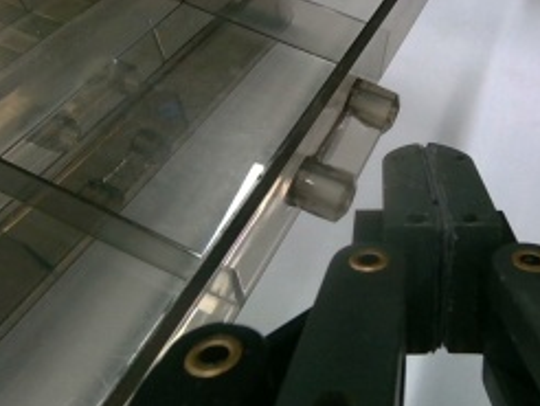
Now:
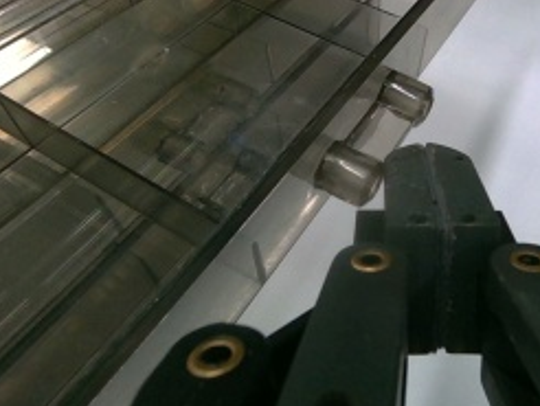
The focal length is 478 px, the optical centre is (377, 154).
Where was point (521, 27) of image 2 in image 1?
out of view
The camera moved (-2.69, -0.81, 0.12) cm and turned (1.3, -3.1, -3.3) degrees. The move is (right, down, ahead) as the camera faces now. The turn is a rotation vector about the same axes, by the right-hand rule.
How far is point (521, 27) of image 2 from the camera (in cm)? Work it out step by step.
In image 1: out of view, so can't triangulate
Estimated depth ≈ 27.5 cm
